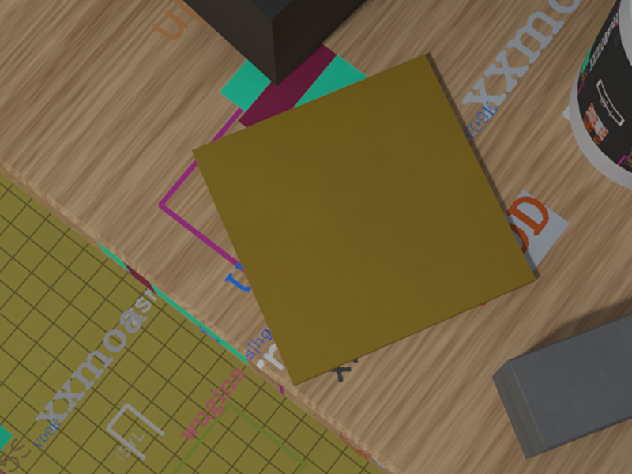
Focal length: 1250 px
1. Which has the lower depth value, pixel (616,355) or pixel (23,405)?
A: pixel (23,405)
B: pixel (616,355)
B
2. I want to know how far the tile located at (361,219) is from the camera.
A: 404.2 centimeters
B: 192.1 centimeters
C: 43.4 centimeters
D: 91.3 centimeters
C
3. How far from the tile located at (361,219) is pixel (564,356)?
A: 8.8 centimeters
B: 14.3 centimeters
A
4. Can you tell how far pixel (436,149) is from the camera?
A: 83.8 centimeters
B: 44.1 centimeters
B
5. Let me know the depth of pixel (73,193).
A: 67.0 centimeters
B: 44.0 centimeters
B
